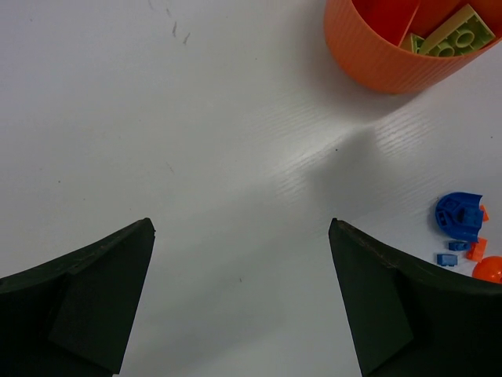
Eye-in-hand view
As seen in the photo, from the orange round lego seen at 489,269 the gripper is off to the left.
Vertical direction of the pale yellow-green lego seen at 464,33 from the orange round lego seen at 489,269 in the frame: up
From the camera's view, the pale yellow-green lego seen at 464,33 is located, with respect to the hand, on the right.
